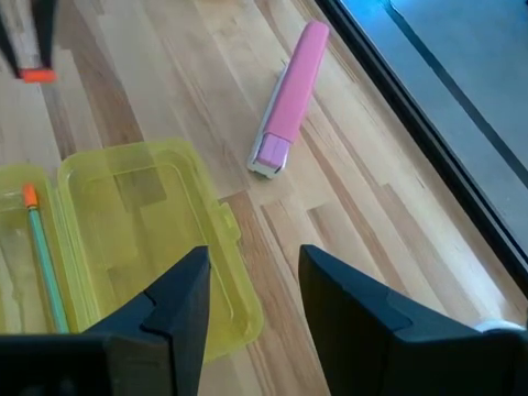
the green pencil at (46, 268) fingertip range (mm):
277
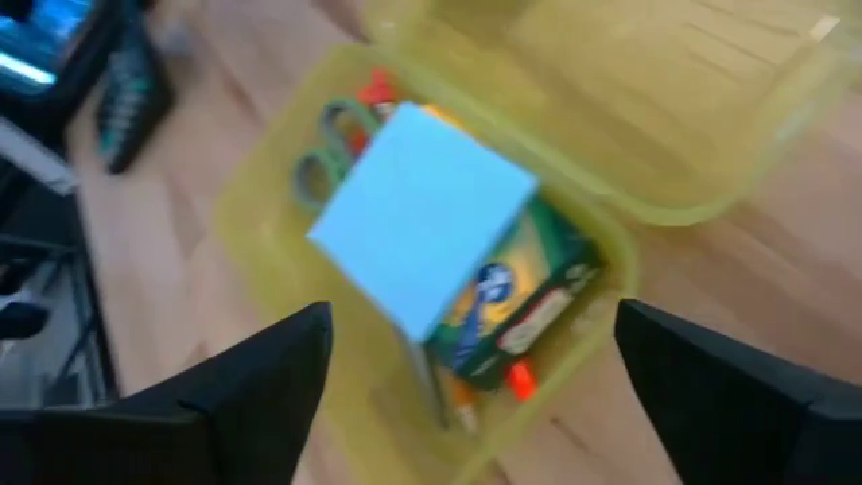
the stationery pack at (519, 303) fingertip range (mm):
56
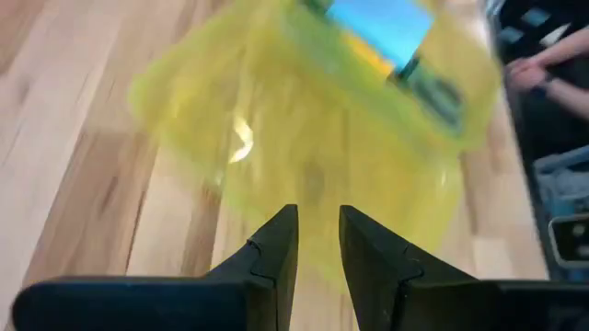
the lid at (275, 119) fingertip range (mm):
133
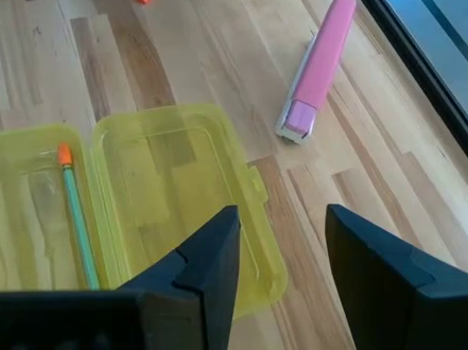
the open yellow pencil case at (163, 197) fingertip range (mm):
260
